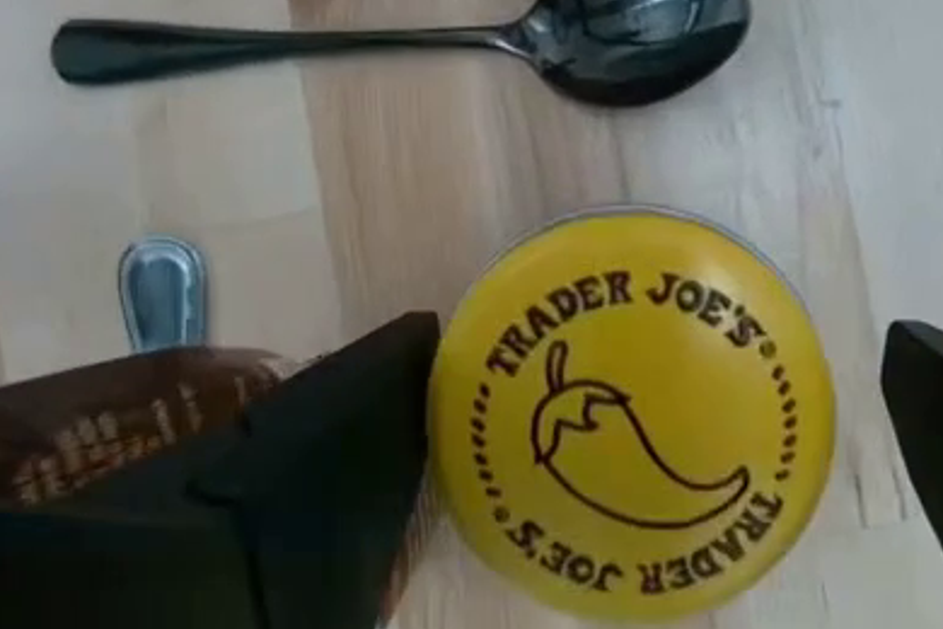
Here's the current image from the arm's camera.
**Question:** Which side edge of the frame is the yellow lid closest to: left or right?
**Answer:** right

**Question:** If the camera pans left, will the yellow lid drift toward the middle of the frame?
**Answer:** no

